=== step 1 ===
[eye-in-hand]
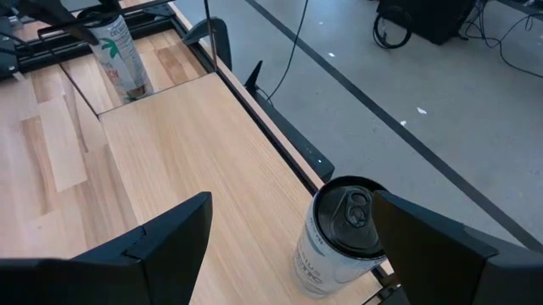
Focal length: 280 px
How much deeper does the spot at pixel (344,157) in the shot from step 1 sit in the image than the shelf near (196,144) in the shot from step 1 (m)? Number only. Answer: 1.07
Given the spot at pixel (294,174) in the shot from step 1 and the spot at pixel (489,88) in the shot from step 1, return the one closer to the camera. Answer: spot at pixel (294,174) in the shot from step 1
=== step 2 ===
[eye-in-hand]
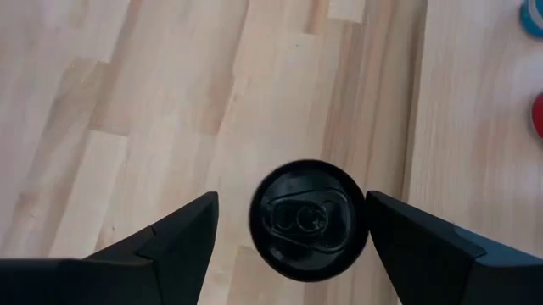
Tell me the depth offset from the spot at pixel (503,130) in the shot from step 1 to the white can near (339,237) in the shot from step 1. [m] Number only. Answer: -1.44
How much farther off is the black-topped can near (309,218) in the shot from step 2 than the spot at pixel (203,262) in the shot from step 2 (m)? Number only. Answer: 0.03
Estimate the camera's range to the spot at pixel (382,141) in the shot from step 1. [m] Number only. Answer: 1.53
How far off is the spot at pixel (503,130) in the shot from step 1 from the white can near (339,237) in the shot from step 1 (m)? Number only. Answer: 1.97
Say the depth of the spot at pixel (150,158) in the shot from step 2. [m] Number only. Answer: 0.29
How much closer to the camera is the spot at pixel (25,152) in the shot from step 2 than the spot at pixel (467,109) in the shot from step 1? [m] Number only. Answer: 1.39
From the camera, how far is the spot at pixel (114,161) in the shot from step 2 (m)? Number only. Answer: 0.28
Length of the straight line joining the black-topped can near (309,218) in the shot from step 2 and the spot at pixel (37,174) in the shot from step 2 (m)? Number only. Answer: 0.31
